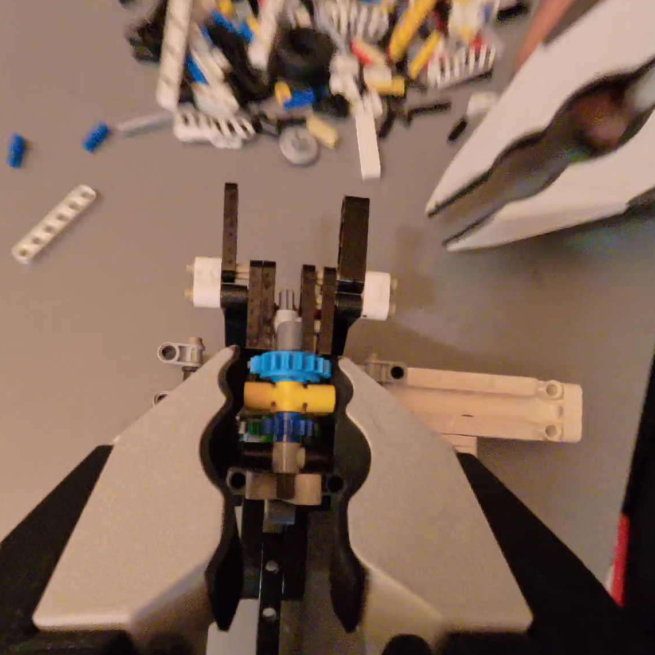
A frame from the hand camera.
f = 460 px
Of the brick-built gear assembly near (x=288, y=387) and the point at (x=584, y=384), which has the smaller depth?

The brick-built gear assembly near (x=288, y=387) sits closer.

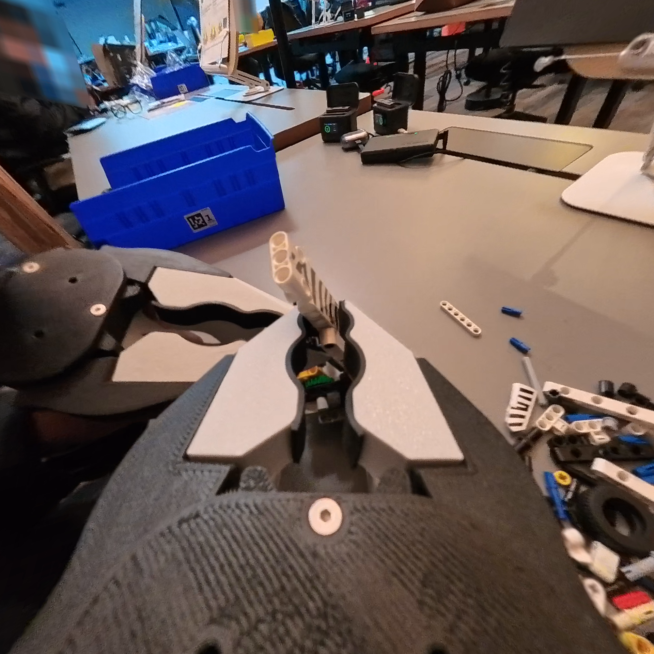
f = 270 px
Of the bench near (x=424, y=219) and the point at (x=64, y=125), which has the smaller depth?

The bench near (x=424, y=219) sits closer.

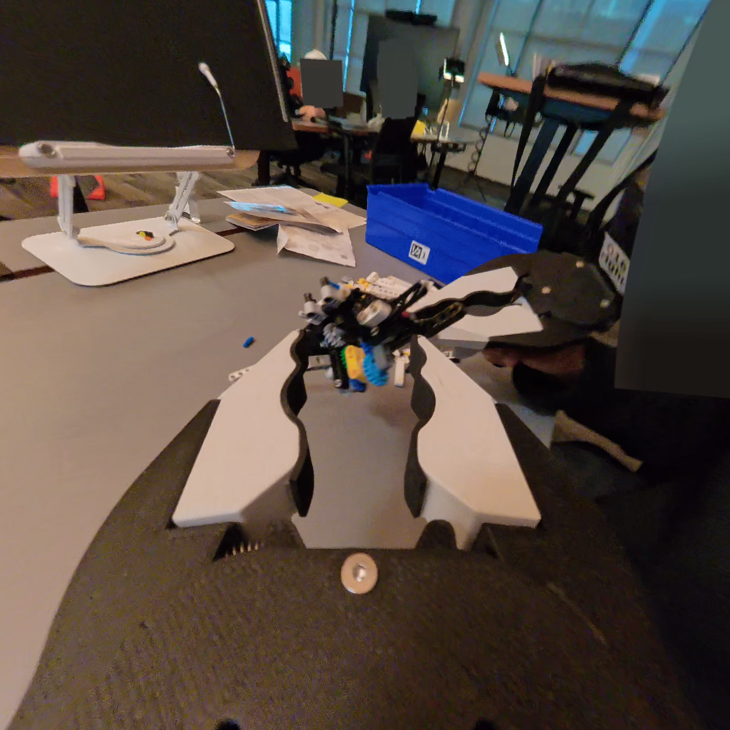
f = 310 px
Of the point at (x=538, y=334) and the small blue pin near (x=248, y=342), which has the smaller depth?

The point at (x=538, y=334) sits closer.

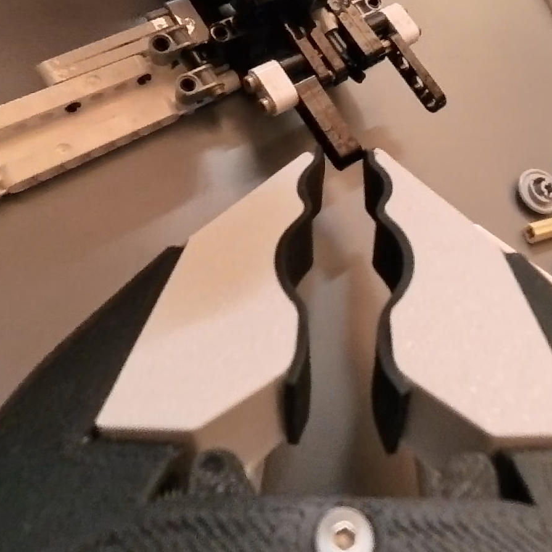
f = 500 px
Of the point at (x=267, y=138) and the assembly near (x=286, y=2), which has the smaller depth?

The assembly near (x=286, y=2) sits closer.

